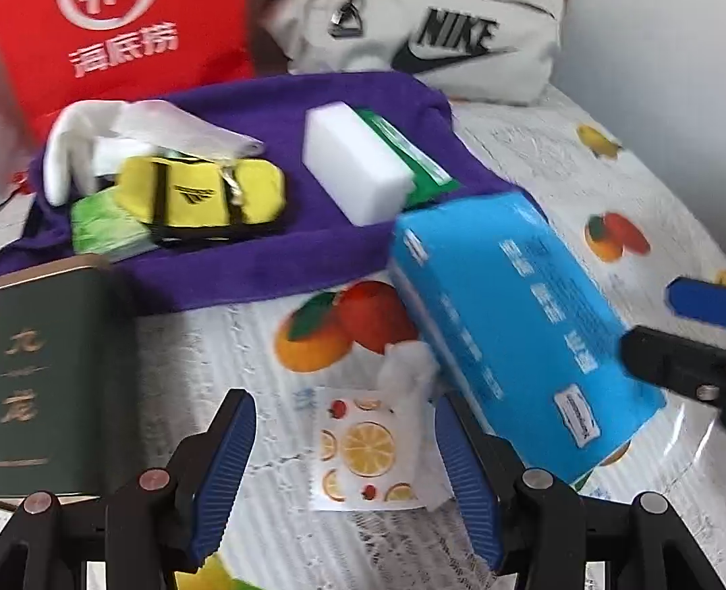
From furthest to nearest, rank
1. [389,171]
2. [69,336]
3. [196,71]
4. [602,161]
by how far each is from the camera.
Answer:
[602,161]
[196,71]
[389,171]
[69,336]

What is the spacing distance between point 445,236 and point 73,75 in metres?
0.340

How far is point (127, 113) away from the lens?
25.6 cm

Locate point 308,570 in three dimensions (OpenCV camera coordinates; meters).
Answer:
(-0.024, 0.128, 0.160)

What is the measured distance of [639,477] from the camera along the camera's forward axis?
193mm

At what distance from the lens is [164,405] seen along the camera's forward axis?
0.199 m

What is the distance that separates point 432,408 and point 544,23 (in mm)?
436

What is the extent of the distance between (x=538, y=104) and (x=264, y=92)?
32.6cm

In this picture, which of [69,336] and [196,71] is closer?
[69,336]

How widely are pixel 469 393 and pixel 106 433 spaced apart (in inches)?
6.68

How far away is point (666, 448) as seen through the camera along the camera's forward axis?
20.3 cm

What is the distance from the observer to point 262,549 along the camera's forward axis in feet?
0.537

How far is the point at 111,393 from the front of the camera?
157mm

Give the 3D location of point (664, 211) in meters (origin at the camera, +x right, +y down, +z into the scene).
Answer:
(0.321, -0.087, 0.349)

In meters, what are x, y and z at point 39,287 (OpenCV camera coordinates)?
(-0.161, -0.004, 0.160)

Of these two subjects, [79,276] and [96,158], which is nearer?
[79,276]

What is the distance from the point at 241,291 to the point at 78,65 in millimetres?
264

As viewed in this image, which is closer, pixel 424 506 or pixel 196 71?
pixel 424 506

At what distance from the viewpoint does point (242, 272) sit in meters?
0.223

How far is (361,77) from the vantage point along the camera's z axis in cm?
35.6

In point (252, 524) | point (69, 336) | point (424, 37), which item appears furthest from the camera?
point (424, 37)

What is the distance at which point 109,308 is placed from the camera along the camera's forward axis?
0.174 meters

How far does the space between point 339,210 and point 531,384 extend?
0.578 feet
